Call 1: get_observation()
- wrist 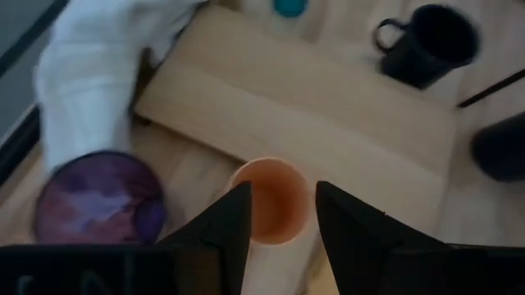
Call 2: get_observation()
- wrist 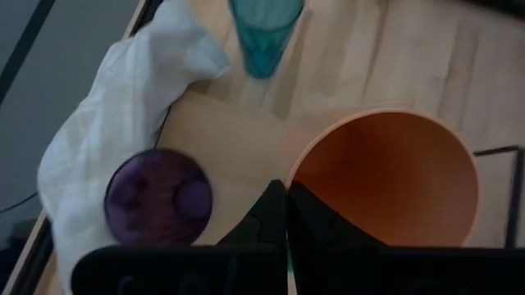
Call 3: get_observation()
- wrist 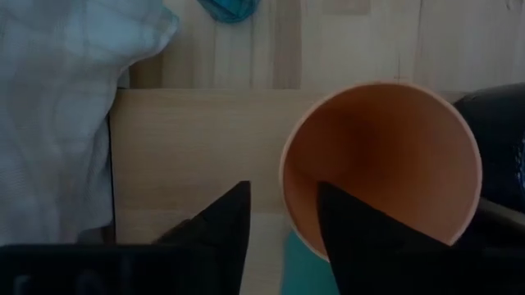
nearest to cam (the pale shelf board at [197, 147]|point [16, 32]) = point [16, 32]
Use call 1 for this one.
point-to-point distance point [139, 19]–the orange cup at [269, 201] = 22.1 cm
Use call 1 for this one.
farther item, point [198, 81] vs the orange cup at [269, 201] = point [198, 81]
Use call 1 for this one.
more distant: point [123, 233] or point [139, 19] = point [139, 19]
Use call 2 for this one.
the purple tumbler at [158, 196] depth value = 23.8 cm
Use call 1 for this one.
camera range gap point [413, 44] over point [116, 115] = 14.6 cm
